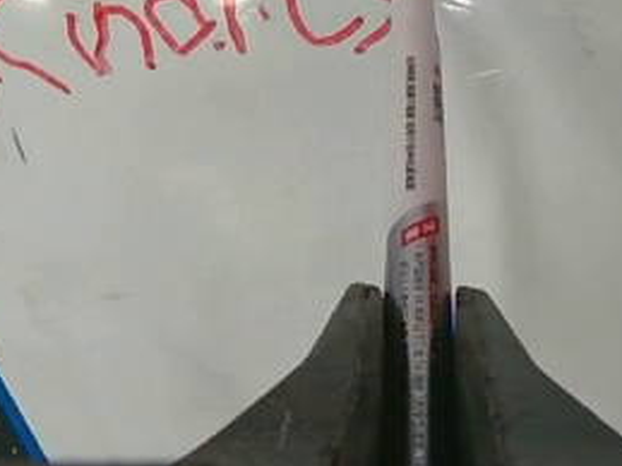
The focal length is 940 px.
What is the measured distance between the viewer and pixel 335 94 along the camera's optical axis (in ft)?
0.768

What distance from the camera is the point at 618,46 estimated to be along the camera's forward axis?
0.691ft

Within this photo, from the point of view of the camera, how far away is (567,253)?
9.49 inches

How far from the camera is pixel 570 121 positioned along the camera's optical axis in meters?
0.222

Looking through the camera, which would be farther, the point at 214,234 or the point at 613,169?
the point at 214,234

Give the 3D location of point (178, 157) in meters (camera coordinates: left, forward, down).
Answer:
(0.035, 0.258, -0.020)

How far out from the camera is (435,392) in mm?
122

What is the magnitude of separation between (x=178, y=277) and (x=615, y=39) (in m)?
0.141

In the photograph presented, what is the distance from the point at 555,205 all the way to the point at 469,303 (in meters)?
0.111

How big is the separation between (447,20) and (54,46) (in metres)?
0.104

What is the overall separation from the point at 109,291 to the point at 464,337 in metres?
0.189

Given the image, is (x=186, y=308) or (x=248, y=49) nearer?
(x=248, y=49)

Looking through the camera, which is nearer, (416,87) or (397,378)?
(397,378)

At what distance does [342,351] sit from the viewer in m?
0.114

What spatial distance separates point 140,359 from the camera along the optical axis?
0.302m

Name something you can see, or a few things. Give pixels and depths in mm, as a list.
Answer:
- marker (421, 123): 160 mm

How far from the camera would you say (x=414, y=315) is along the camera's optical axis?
133 millimetres

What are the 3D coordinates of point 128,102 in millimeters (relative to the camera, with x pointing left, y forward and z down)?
(47, 253, -34)
